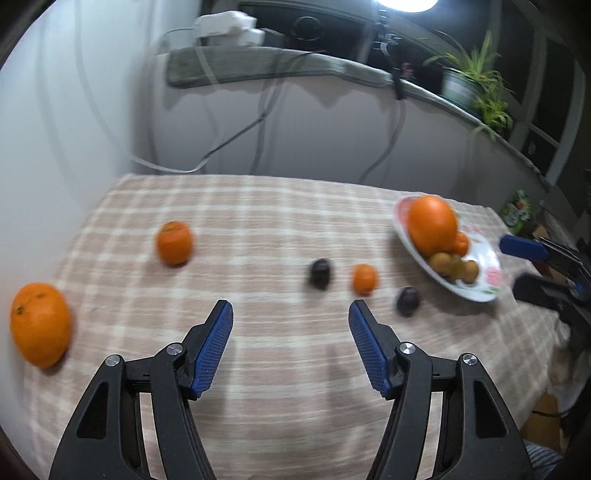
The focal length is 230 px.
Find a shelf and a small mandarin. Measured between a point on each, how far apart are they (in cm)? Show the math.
Shelf: at (277, 67), depth ≈ 31.4 cm
Small mandarin: at (365, 279), depth ≈ 19.1 cm
Gap in the image plane ≈ 36.0 cm
Depth gap = 31.4 − 19.1 = 12.3 cm
Total distance = √(gap in the image plane² + depth gap²) = √(36.0² + 12.3²) = 38.0 cm
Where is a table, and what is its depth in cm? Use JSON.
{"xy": [259, 207], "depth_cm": 26.3}
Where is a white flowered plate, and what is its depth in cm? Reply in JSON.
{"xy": [484, 255], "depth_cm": 23.5}
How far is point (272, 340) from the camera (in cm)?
15.9
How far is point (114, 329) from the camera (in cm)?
13.4
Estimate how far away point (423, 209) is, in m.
0.218
